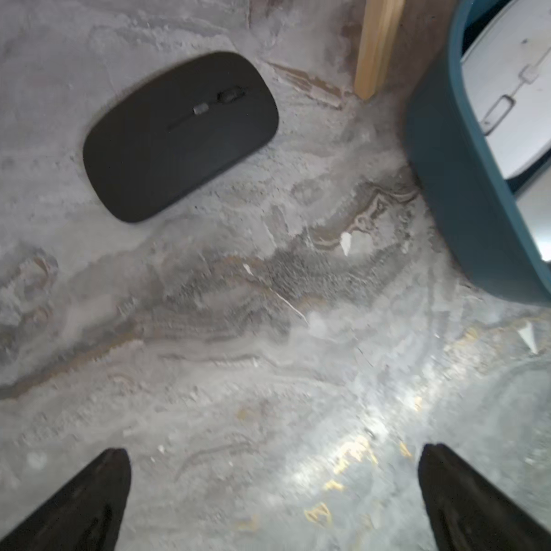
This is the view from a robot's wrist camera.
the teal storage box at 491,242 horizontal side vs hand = right
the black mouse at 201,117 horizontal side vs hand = left
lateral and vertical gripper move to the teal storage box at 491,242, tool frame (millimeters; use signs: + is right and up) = (101, 38)
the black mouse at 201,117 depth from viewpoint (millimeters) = 165
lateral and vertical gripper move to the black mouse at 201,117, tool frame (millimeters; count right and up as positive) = (-39, 86)
